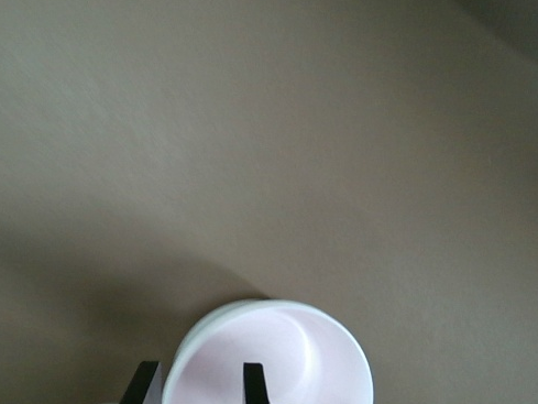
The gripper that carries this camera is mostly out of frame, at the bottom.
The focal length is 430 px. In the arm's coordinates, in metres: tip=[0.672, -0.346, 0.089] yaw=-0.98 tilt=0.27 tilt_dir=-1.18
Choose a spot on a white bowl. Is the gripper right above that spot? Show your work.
White bowl: at (316, 364)
Going straight down, the gripper lands at: (169, 309)
Error right in the image ≈ 0.083 m
Error up in the image ≈ -0.035 m
Image right, in the arm's axes = (cos(yaw), sin(yaw)) = (cos(-0.98), sin(-0.98)) = (0.557, -0.830)
Image up, in the arm's axes = (-sin(yaw), cos(yaw)) = (0.830, 0.557)
Move = error right * image right + error up * image up = 0.083 * (0.557, -0.830) + (-0.035) * (0.830, 0.557) = (0.017, -0.088) m
Target = tip + move = (0.672, -0.346) + (0.017, -0.088) = (0.689, -0.434) m
Length of the move = sqrt(0.017^2 + (-0.088)^2) = 0.090 m
Lined up (within 0.02 m)? 0.090 >= 0.02, so no
